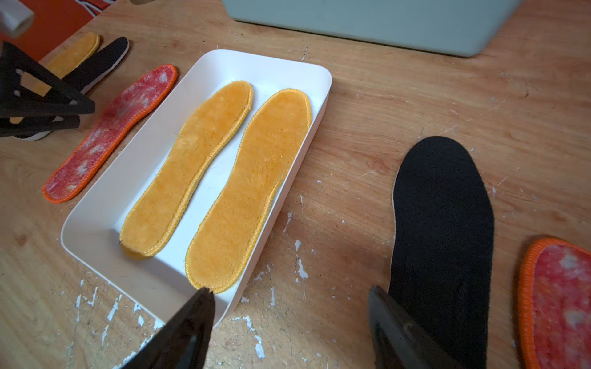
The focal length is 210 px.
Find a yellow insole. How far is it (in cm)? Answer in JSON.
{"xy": [214, 122], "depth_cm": 26.3}
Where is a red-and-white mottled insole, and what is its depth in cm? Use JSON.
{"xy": [136, 101], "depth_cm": 31.6}
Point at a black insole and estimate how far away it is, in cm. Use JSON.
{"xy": [442, 255], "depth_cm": 17.4}
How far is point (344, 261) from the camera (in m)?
0.186
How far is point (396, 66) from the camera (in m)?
0.283
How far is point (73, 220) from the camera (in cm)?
19.8
